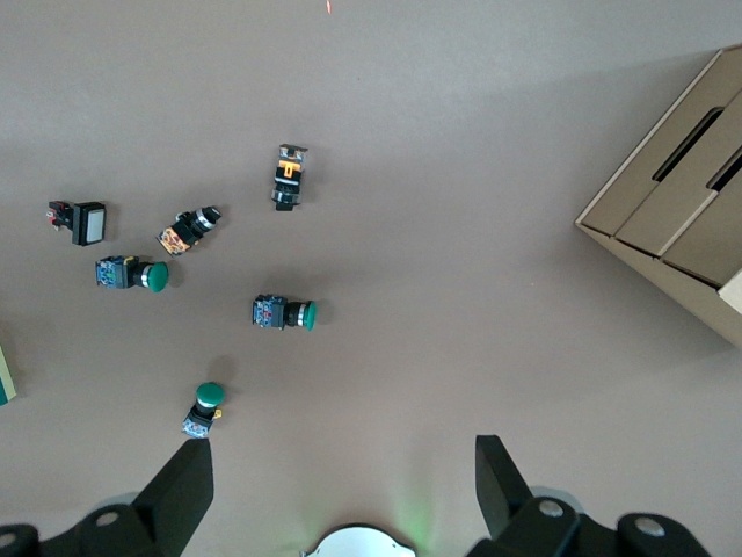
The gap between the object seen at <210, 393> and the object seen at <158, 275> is 148 mm.
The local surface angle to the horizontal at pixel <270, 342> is 0 degrees.
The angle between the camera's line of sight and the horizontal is 71 degrees.
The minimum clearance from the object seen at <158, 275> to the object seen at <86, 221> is 71 mm.
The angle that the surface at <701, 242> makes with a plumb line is 1 degree.
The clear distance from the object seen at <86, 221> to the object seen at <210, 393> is 229 mm.
